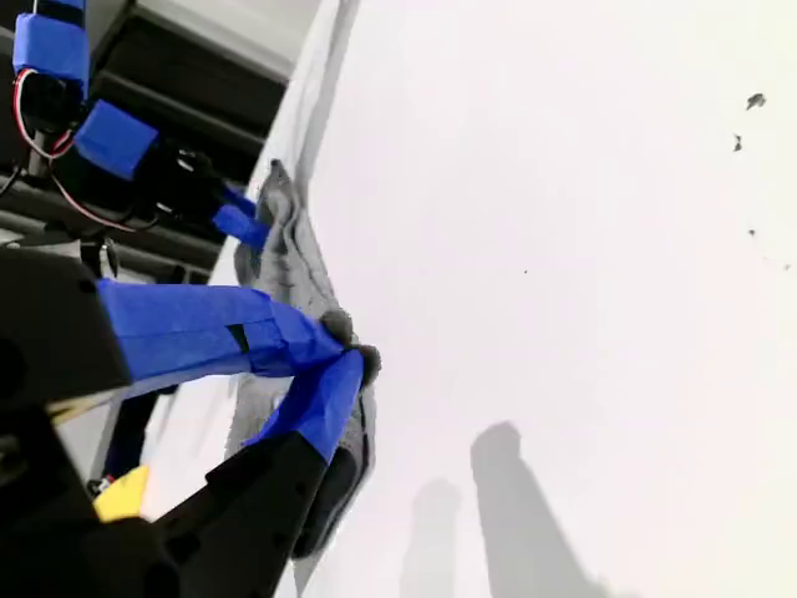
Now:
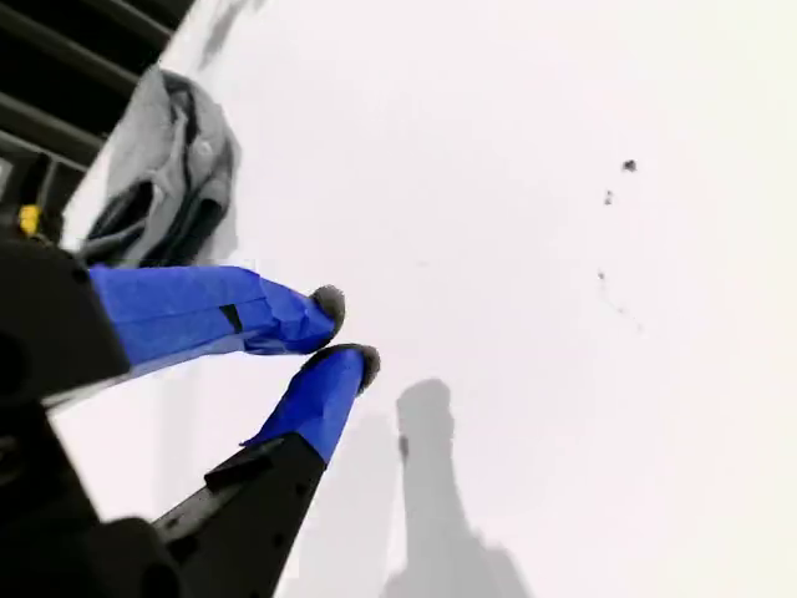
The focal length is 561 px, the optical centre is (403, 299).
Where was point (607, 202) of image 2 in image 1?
[737, 148]
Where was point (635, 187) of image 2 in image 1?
[770, 122]
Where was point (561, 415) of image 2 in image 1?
[729, 409]
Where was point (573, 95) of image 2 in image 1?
[671, 51]
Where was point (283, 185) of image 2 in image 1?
[378, 234]
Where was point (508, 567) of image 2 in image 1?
out of view
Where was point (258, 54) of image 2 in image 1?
[344, 125]
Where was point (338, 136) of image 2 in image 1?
[424, 173]
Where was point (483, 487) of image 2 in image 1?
[643, 514]
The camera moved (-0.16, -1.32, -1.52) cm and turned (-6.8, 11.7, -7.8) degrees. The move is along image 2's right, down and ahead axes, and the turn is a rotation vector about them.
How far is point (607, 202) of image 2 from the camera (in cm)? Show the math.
Same point in image 1: (737, 148)
Lens distortion: small
With the camera's turn undone = (737, 148) rotated by (6.8, -11.7, 7.8) degrees = (625, 130)
Disparity in y = 130 - 202 = -72 px
Pixels from centre = 130 - 299 = -169 px
Depth = (focal length · move down - pixels from centre · move ahead) / disparity = (561 · (-1.32) - (-169) · (-1.52)) / (-72) = (-740.52 - 256.88) / (-72) = -997.4 / (-72) = 13.9 cm
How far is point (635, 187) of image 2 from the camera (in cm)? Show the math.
Same point in image 1: (770, 122)
Lens distortion: small
With the camera's turn undone = (770, 122) rotated by (6.8, -11.7, 7.8) degrees = (657, 111)
Disparity in y = 111 - 187 = -76 px
Pixels from centre = 111 - 299 = -188 px
Depth = (focal length · move down - pixels from centre · move ahead) / disparity = (561 · (-1.32) - (-188) · (-1.52)) / (-76) = (-740.52 - 285.76) / (-76) = -1026.28 / (-76) = 13.5 cm
